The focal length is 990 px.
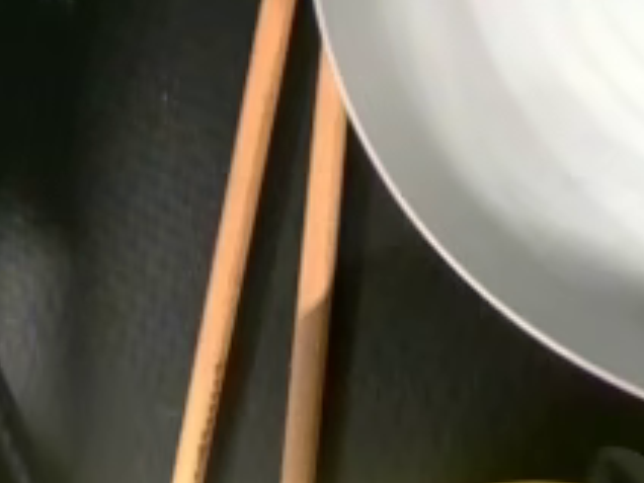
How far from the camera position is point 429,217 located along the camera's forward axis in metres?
0.20

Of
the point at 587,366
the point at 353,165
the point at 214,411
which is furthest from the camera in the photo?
the point at 214,411

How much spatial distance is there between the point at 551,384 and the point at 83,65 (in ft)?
0.43

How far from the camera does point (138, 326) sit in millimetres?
254

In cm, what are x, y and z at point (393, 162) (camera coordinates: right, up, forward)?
(1.4, 1.6, 20.1)

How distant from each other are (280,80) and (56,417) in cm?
11.8

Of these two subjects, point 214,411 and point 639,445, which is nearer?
point 639,445

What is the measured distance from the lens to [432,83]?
0.673 ft

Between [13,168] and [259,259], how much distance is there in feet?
0.25

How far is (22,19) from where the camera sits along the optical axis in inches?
9.64

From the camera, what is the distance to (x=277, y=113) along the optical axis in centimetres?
22.4

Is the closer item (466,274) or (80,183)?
(466,274)

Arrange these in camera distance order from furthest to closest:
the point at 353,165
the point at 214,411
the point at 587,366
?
the point at 214,411
the point at 353,165
the point at 587,366

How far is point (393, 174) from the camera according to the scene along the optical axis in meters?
0.20

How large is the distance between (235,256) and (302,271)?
17 mm

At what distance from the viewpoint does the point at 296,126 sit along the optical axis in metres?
0.22

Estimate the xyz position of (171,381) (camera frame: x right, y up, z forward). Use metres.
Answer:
(-0.039, -0.035, 0.253)

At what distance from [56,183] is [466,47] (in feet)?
0.37

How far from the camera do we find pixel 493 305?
0.22m

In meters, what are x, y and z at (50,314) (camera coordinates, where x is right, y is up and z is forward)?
(-0.074, -0.020, 0.264)

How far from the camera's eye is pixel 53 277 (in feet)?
0.85

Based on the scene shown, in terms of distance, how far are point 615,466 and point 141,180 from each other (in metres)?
0.17

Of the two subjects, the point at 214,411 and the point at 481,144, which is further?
the point at 214,411
